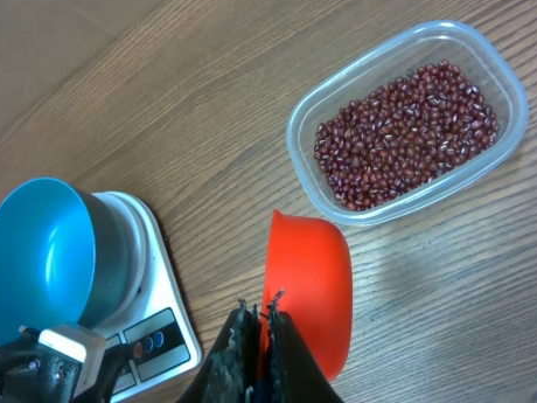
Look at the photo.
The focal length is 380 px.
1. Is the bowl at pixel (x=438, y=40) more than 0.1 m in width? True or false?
true
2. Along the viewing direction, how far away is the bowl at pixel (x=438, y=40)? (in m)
0.278
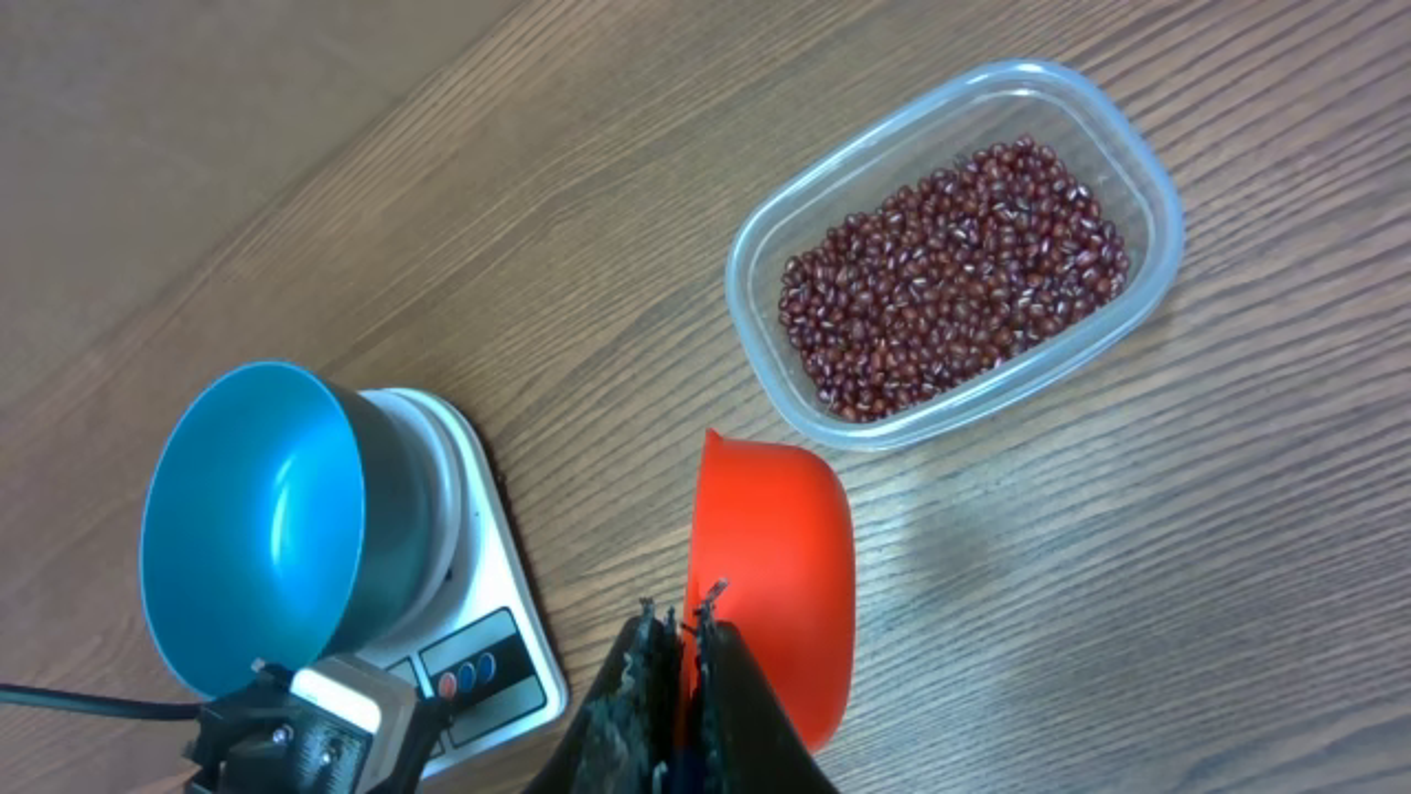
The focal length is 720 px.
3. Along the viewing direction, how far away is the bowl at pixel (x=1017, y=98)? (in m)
0.275
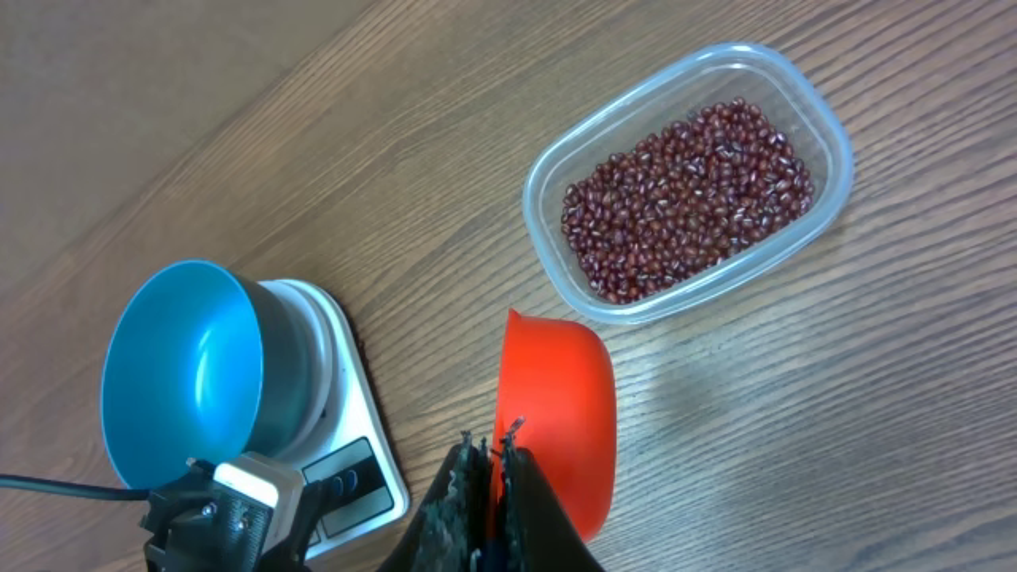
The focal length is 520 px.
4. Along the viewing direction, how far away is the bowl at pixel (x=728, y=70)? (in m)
0.276
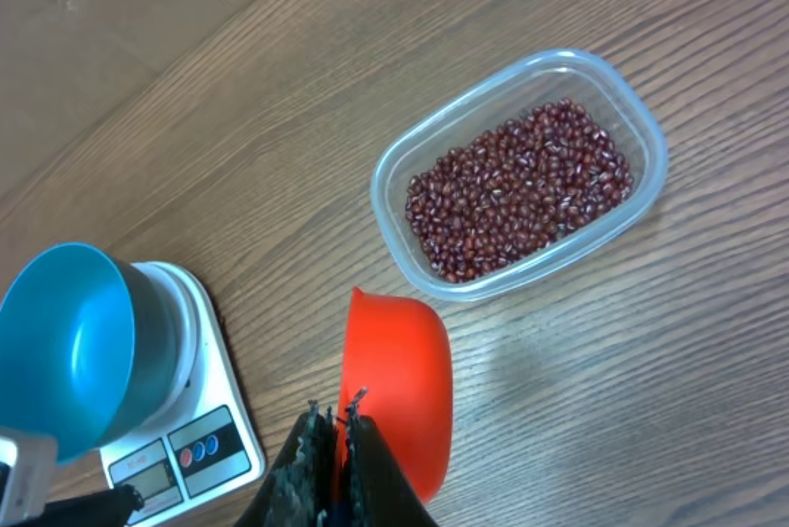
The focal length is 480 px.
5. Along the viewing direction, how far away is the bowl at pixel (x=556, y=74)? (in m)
0.286
